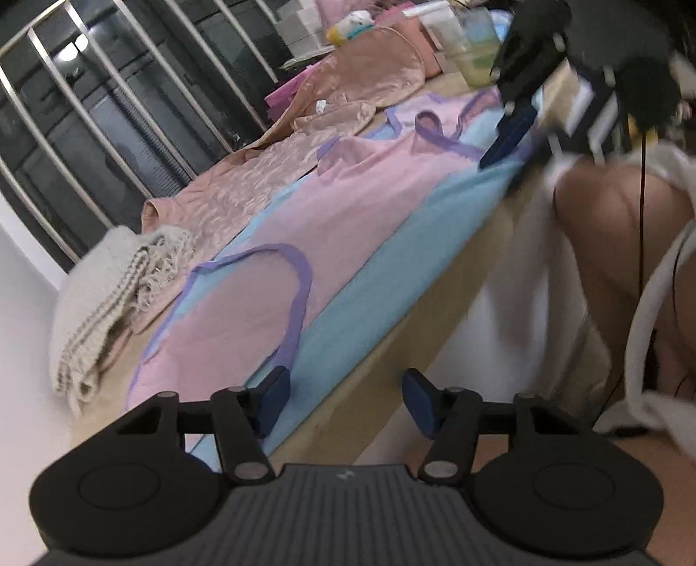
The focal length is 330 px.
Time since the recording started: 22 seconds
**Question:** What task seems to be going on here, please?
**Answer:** Handling or folding cloth items

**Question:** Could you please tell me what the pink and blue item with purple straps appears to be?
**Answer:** An apron or similar garment

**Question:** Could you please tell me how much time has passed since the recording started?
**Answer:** 22 seconds have passed since the recording started.

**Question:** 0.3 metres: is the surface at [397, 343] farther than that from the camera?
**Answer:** no

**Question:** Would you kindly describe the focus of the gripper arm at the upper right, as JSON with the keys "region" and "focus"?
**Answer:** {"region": "upper right gripper arm", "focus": "blurry"}

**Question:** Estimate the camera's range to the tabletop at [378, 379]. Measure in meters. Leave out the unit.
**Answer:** 0.152

